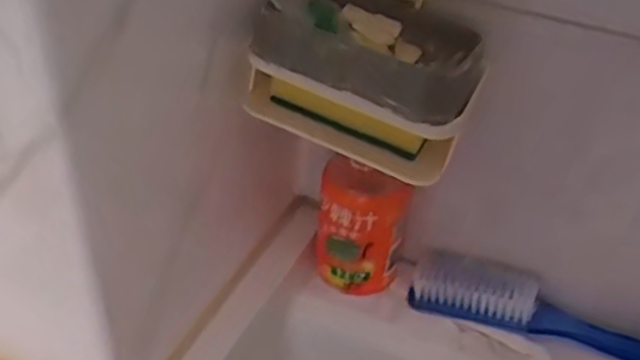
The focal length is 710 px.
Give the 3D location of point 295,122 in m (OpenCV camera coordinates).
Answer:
(-0.015, -0.035, 0.432)

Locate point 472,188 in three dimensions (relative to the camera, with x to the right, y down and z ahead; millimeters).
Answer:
(108, 6, 508)

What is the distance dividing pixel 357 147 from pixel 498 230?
154mm

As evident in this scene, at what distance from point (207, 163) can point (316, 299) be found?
146mm

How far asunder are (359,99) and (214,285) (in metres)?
0.185

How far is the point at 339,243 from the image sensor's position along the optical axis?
0.513 metres

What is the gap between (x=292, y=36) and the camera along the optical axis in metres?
0.386

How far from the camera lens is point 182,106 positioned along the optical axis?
431mm

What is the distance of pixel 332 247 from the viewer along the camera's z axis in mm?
518

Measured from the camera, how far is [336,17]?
429 millimetres

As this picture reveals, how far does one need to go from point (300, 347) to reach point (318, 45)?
28.5cm

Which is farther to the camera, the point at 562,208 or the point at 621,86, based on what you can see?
the point at 562,208

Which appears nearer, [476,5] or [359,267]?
[476,5]

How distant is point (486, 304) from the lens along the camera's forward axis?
1.677 feet

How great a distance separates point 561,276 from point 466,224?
0.076 m

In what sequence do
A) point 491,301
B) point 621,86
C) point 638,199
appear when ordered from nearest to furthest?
1. point 621,86
2. point 638,199
3. point 491,301

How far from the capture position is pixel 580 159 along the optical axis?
45.8cm

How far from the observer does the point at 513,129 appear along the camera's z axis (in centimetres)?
46.4

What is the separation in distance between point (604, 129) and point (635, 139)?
19mm

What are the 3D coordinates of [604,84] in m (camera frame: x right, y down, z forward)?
(0.166, -0.055, 0.414)

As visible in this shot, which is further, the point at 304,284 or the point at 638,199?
the point at 304,284

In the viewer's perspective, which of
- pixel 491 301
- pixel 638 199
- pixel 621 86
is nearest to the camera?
pixel 621 86

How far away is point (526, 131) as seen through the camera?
46.1 centimetres
